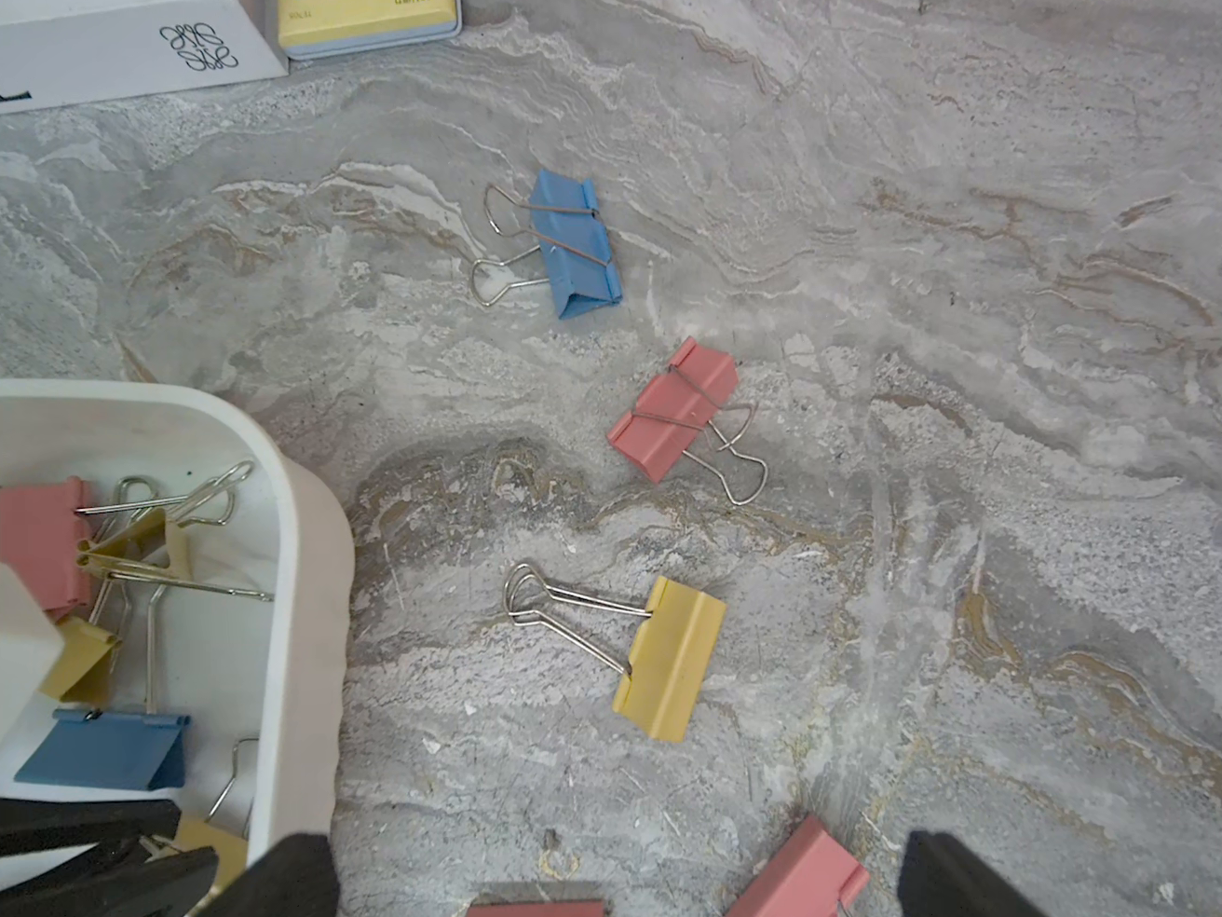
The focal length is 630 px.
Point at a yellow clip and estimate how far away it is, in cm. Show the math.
Position in the image: (673, 639)
Edges: (631, 648), (705, 673)
Size in pixels = sqrt((705 - 631)**2 + (673 - 648)**2) = 78 px
Physical size ~ 2.9 cm
Distance from the camera = focal length * physical size / size in pixels = 630 * 2.9 / 78 = 23.4 cm
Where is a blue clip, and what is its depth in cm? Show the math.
Position in the image: (102, 747)
Edges: (40, 745), (184, 754)
Size in pixels = sqrt((184 - 40)**2 + (754 - 745)**2) = 144 px
Physical size ~ 5.1 cm
Distance from the camera = focal length * physical size / size in pixels = 630 * 5.1 / 144 = 22.3 cm
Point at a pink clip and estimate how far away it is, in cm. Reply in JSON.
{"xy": [40, 530], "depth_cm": 23.5}
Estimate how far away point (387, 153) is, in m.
0.274
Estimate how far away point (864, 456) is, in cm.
24.8
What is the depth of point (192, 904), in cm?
18.4
